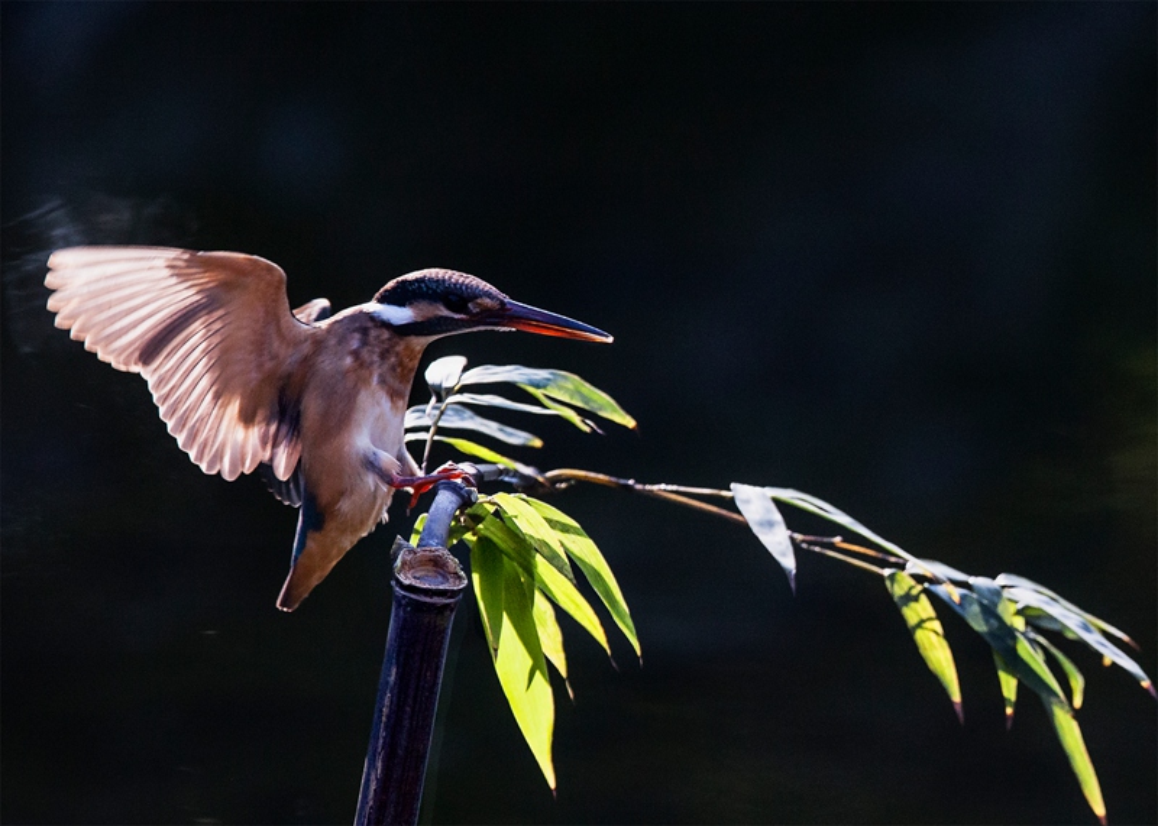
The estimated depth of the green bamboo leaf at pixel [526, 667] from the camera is fifty-six centimetres.
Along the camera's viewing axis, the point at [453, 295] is fifty-six centimetres out.
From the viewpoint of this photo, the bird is sixty centimetres away.
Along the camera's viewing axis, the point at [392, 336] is fifty-nine centimetres out.
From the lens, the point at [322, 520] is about fifty-nine centimetres away.
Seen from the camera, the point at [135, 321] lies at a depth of fifty-six centimetres.
